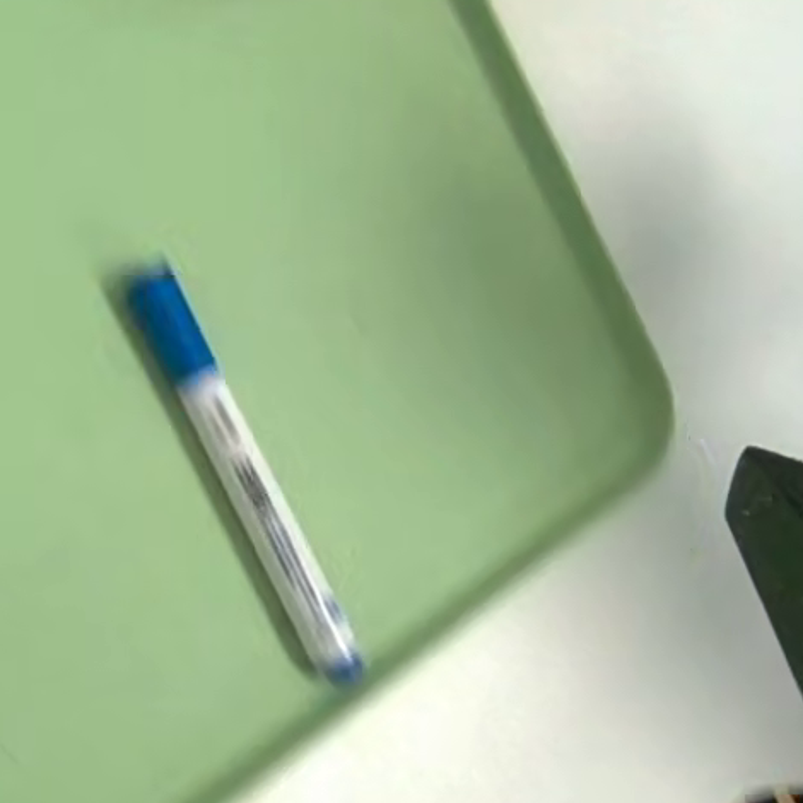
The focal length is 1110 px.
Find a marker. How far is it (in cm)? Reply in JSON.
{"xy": [241, 472], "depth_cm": 34.6}
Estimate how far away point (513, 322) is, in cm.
41.7
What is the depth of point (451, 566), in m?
0.395
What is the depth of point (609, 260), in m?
0.431
